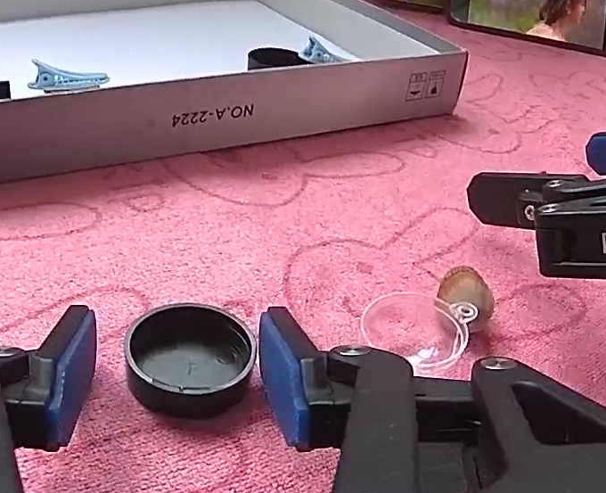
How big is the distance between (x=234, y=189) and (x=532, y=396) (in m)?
0.175

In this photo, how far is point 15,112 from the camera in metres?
0.214

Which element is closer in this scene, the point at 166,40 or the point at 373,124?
the point at 373,124

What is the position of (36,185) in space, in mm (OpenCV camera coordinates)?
(-98, -21, 232)

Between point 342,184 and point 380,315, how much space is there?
79 millimetres

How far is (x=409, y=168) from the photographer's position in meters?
0.290

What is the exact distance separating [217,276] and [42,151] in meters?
0.085

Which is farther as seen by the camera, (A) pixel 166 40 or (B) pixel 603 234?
(A) pixel 166 40

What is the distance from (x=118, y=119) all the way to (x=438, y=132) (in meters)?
0.164

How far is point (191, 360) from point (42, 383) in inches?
2.62

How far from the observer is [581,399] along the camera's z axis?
92mm

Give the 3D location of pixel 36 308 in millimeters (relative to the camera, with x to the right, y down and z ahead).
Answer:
(-76, 19, 181)

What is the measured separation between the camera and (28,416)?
0.311ft

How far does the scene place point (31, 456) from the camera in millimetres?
140

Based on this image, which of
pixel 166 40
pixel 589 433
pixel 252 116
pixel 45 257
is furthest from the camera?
pixel 166 40

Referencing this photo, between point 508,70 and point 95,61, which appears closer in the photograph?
point 95,61

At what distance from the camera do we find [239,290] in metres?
0.204

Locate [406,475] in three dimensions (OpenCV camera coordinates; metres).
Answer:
(0.013, 0.027, 0.074)

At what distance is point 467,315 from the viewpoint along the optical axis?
19.7cm

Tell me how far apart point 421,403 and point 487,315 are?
0.348 ft

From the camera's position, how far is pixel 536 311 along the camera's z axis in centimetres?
21.7

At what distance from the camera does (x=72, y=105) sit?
0.226 metres

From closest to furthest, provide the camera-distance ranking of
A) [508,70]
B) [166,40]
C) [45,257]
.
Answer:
[45,257] → [166,40] → [508,70]
